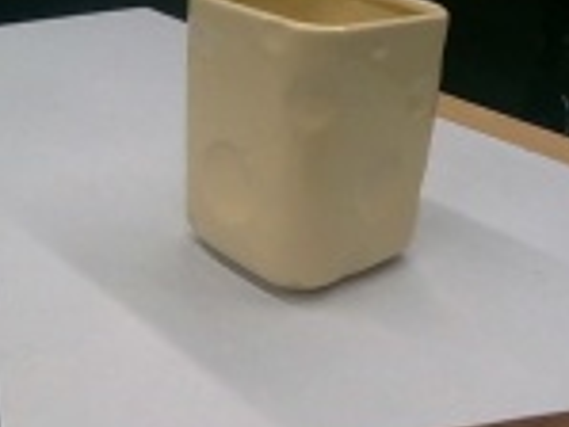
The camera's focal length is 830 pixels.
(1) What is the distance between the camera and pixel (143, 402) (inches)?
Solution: 10.6in from the camera.
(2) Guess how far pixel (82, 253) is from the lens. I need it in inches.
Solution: It's roughly 13.9in from the lens.
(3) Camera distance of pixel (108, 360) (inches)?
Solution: Roughly 11.4in from the viewpoint.
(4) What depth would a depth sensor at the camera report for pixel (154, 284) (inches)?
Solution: I'd estimate 13.2in.
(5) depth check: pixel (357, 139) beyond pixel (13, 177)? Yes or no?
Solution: No
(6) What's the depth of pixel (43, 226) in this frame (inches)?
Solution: Looks like 14.8in.
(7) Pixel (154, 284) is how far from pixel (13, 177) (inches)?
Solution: About 5.0in.
